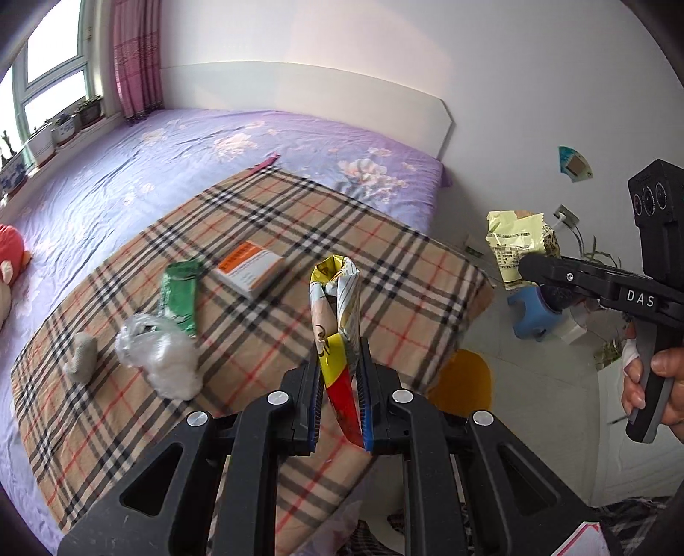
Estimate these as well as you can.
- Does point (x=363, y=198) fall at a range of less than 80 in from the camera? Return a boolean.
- True
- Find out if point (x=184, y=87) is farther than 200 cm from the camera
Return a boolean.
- False
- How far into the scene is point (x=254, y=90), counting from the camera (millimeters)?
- About 1053 mm
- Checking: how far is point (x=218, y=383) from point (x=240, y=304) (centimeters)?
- About 7.8 cm
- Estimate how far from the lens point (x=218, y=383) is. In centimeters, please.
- About 18.2 cm
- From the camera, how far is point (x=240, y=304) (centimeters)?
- About 23.1 cm
